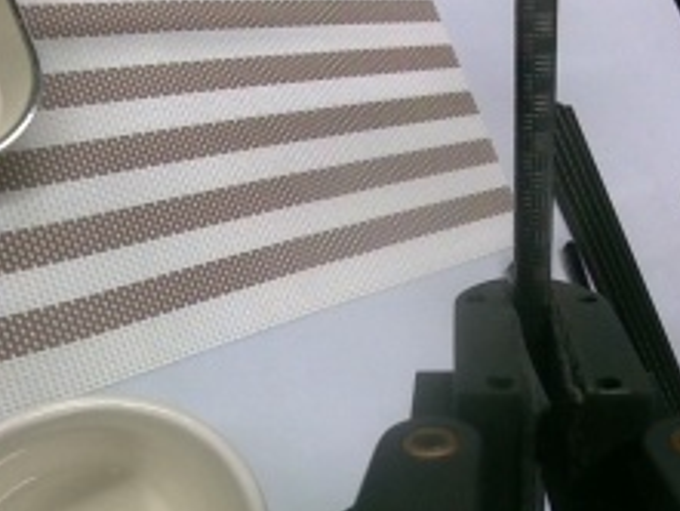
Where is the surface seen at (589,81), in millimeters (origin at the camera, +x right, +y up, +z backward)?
(127, 89, -330)

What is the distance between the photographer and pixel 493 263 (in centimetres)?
26.7

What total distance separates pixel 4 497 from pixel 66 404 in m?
0.063

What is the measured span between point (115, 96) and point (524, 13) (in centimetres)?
16.8

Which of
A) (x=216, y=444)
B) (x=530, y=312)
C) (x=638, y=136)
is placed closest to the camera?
(x=530, y=312)

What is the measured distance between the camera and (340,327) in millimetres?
230

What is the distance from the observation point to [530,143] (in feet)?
0.296

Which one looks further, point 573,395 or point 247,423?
point 247,423

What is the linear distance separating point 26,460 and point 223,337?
7.4cm

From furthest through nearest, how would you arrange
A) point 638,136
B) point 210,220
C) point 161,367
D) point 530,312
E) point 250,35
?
point 638,136, point 250,35, point 210,220, point 161,367, point 530,312

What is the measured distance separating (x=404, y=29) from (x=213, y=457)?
20.8 centimetres

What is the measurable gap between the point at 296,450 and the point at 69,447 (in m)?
0.077

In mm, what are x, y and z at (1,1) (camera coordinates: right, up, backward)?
(-89, 68, -203)

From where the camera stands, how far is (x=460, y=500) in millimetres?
61

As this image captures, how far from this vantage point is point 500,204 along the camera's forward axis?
0.278m

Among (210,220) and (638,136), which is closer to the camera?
(210,220)

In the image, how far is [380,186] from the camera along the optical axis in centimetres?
25.6

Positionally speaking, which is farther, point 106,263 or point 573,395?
point 106,263

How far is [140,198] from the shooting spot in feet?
0.715

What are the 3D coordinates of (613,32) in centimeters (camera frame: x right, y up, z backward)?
(15.0, 12.3, -35.3)

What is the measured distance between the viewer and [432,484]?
0.063m

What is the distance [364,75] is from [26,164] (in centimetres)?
12.4

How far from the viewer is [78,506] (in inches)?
7.03
